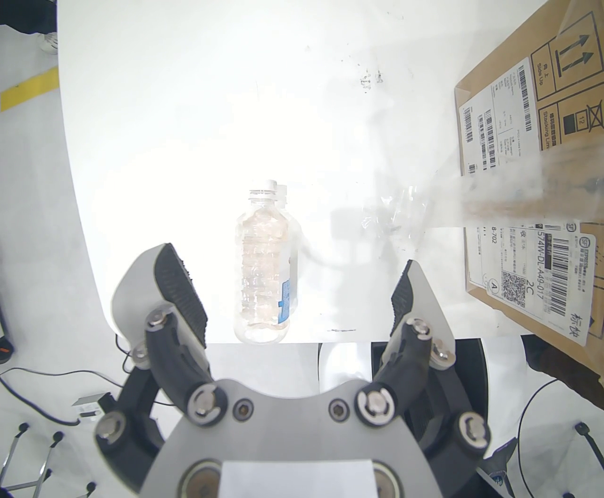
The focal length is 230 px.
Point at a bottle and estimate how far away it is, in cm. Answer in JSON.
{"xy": [263, 230], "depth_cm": 23.4}
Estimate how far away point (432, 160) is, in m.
0.250
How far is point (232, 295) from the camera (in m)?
0.311
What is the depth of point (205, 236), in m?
0.299
